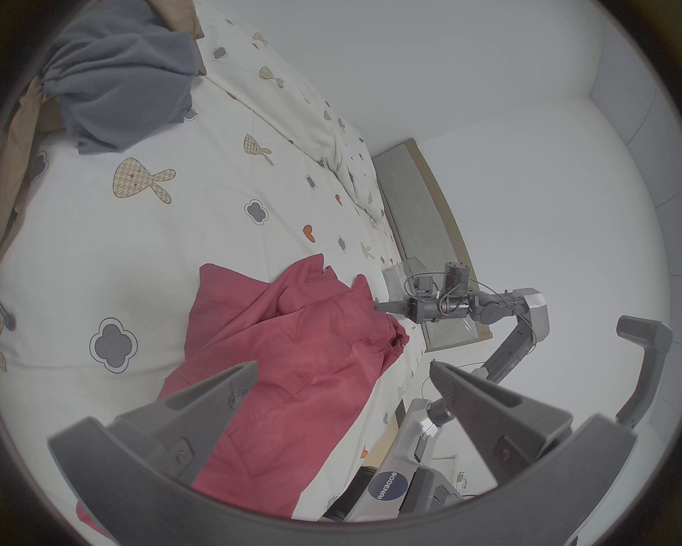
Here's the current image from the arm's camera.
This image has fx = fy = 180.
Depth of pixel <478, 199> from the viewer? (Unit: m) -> 1.056 m
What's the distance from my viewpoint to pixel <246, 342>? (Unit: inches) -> 7.1 in
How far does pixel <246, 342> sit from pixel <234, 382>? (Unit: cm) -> 12.6 cm
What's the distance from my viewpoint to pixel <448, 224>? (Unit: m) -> 1.063 m
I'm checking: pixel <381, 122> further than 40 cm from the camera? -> yes
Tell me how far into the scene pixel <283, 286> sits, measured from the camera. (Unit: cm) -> 25.8 cm
